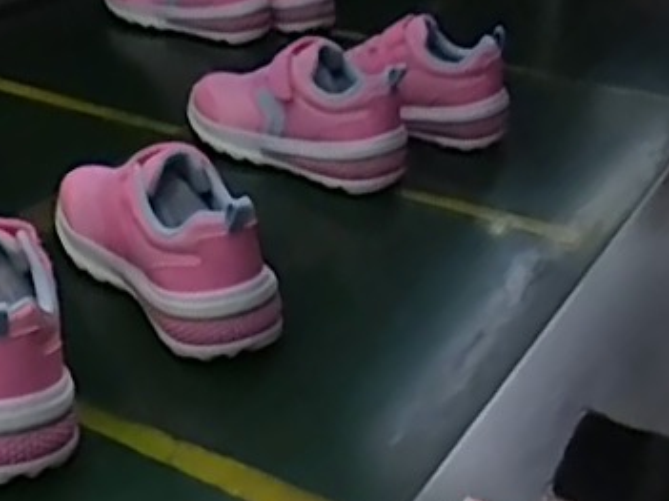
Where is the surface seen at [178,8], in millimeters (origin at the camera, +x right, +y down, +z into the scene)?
(-169, -262, 1147)

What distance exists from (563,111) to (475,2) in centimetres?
69.6

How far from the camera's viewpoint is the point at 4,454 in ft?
1.706

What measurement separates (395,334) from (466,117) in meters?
0.194

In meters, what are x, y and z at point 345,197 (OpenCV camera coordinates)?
(0.009, -0.042, 0.837)

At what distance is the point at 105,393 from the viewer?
0.718 metres

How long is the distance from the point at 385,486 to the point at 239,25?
0.514 m

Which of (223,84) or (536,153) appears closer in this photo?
(223,84)

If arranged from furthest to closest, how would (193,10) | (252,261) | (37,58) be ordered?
(37,58)
(193,10)
(252,261)

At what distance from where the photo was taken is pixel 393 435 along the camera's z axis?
893mm

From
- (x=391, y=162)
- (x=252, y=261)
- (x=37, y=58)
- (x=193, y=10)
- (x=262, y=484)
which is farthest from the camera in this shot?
(x=37, y=58)

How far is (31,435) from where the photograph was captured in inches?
20.64

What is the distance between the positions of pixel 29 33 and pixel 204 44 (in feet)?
0.844

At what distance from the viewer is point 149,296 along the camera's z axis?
2.095ft

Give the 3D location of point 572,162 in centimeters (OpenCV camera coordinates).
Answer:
(28.2, -10.4, 128.7)

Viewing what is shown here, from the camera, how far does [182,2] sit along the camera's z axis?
1.144 m

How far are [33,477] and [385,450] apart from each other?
422 mm

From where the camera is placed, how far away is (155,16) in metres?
1.166

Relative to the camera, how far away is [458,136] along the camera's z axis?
916 mm

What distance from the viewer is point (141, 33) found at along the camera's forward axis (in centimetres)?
118.8

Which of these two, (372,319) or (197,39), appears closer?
(372,319)

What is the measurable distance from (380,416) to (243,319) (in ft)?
0.969

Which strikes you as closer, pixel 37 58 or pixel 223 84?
pixel 223 84
